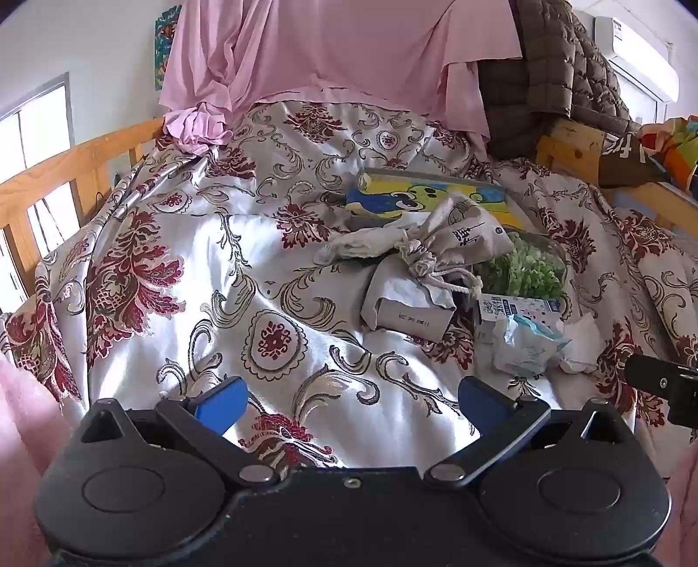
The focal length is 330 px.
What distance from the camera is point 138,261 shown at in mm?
275

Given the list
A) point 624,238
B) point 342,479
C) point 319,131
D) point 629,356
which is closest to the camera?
point 342,479

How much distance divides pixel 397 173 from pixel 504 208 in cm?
25.4

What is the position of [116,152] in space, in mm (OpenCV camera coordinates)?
(-497, -312, 498)

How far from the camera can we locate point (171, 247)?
0.30 m

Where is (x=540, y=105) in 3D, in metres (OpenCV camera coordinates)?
(0.507, -0.528, 0.658)

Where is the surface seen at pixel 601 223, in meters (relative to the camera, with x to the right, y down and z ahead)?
(0.456, -0.141, 0.459)

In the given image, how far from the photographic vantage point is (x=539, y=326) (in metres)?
0.29

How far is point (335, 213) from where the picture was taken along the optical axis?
1.947ft

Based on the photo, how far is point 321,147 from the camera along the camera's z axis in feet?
2.35

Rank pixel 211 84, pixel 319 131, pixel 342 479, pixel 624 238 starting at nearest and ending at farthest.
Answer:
1. pixel 342 479
2. pixel 624 238
3. pixel 319 131
4. pixel 211 84

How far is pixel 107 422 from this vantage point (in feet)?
0.23

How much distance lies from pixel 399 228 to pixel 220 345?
243 millimetres

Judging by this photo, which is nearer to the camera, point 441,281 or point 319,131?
point 441,281

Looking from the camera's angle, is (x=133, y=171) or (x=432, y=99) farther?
(x=432, y=99)

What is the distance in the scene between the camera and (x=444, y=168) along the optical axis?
2.436 ft

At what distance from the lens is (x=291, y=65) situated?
0.90 metres

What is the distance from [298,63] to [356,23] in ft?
0.87

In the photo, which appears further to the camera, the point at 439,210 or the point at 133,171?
the point at 133,171

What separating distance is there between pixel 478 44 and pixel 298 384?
105.6 cm

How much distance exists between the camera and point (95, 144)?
16.40 inches

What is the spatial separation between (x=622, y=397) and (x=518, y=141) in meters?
0.84

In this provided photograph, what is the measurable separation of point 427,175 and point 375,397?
594mm
